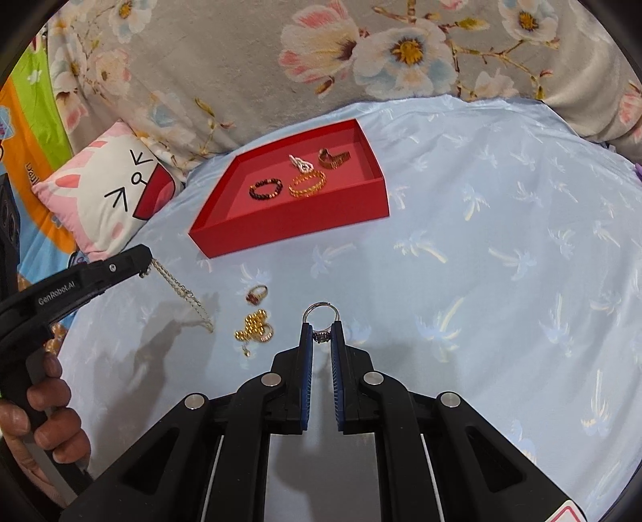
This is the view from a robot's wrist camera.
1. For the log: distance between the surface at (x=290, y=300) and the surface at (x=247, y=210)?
around 7.9 in
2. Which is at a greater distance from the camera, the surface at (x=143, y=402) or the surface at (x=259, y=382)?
the surface at (x=143, y=402)
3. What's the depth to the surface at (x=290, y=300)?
around 8.9 in
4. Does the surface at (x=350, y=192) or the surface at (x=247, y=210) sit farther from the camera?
the surface at (x=247, y=210)
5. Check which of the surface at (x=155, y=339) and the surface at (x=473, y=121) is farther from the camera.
the surface at (x=473, y=121)
